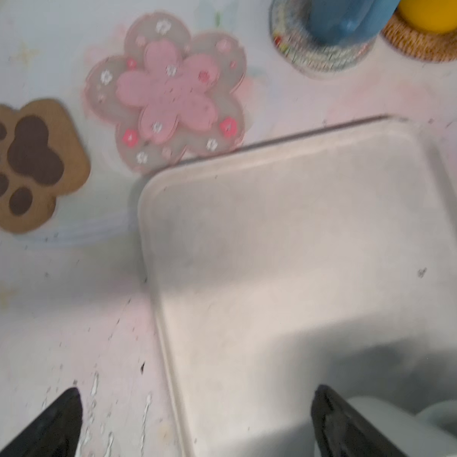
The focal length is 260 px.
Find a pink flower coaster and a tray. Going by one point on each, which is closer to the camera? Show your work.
Pink flower coaster: pixel (160, 91), depth: about 23.8 cm
Tray: pixel (318, 273), depth: about 21.6 cm
Depths: 21.6 < 23.8
Answer: tray
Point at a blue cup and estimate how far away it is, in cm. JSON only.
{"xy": [346, 23], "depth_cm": 21.5}
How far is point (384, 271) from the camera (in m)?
0.217
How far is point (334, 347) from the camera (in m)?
0.208
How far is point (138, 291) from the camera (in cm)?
21.4
